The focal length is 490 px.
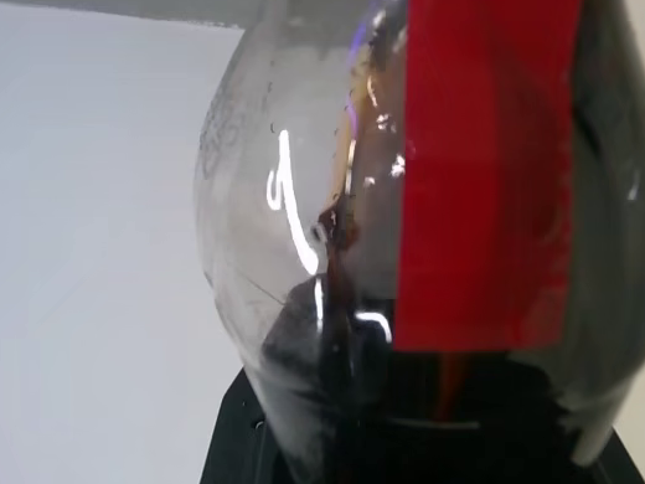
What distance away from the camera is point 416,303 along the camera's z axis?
0.319ft

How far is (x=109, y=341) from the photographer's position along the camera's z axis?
0.52m

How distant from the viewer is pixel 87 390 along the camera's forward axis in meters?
0.50

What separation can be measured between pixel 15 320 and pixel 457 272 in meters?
0.54

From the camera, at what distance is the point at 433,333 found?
89mm

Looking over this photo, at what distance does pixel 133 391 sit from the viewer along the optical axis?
508 millimetres

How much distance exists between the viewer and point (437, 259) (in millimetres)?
112

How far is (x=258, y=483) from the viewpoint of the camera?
2.52 inches

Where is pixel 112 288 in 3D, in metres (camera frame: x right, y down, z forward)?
(-0.232, 0.052, 0.548)

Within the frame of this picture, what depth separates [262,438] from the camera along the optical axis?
6.7 cm

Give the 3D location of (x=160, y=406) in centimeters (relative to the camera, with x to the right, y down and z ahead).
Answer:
(-16.7, 17.0, 50.9)

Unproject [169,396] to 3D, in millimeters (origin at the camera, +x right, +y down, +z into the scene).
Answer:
(-160, 162, 515)

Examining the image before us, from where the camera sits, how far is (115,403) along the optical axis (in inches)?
19.67
